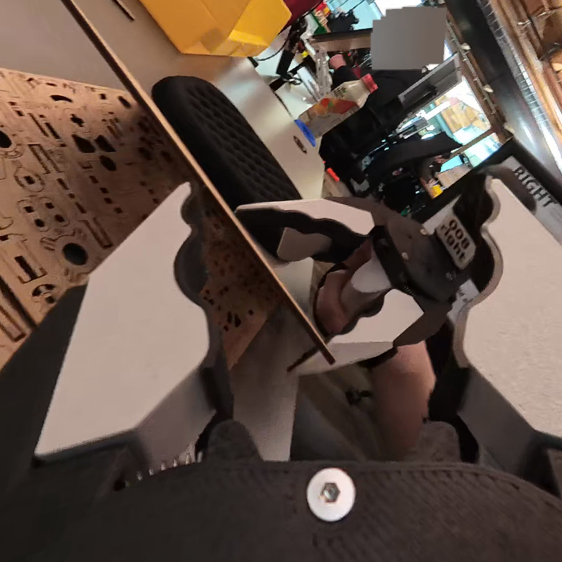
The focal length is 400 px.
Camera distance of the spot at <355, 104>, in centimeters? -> It's roughly 80.1cm from the lens.
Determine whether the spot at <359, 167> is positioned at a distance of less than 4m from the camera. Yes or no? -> Yes
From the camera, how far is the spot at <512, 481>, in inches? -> About 2.1in from the camera.
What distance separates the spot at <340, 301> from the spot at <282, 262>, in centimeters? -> Roughly 6.8cm.
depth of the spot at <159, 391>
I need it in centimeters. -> It's about 7.4cm away.
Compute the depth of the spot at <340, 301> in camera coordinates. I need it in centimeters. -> 31.2cm or so.
